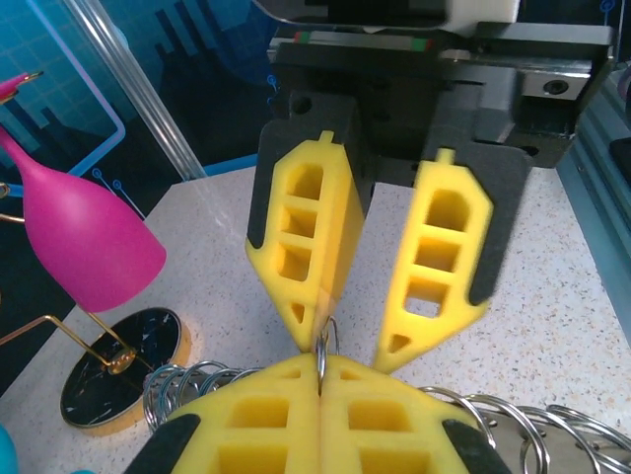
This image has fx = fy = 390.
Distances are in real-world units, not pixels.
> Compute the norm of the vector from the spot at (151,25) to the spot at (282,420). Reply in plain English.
From the spot at (151,25) to the spot at (282,420) it is 0.799 m.
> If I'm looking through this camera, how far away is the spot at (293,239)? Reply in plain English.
The camera's distance to the spot at (293,239) comes out to 0.111 m.
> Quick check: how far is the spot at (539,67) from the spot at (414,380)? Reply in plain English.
The actual distance between the spot at (539,67) and the spot at (414,380) is close to 0.278 m.
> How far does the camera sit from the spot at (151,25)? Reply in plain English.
Along the camera's viewing axis, the spot at (151,25) is 0.688 m out.
